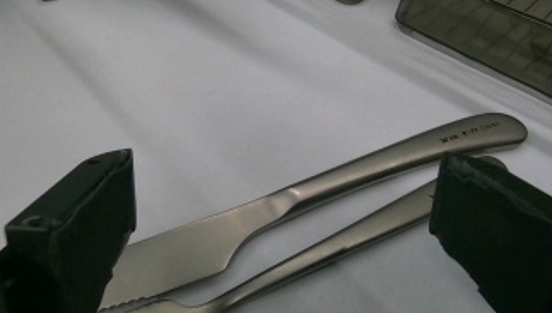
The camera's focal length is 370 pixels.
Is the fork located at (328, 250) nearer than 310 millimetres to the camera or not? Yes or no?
Yes
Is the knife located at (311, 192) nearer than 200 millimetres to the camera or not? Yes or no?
Yes
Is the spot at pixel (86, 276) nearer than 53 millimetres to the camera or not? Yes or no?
No
